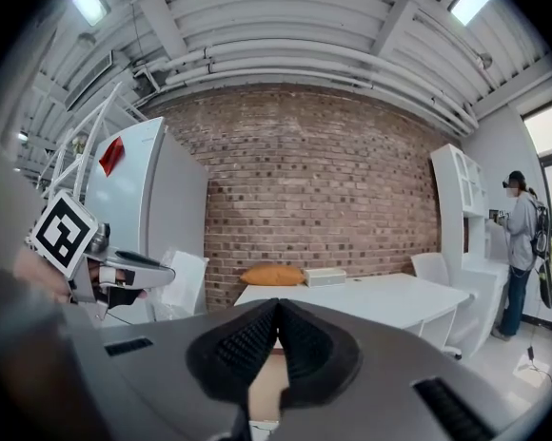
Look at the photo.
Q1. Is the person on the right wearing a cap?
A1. Yes, a dark cap

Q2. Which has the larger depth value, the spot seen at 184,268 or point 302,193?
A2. point 302,193

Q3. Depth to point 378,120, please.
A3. 43 inches

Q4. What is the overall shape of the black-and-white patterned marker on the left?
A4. Square

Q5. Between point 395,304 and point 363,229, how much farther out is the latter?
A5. 20 inches

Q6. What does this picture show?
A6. A fisheye view past a gripper's dark fingers shows a room with a brick wall, white furniture, an orange cushion-like item on a table, and a person standing on the right.

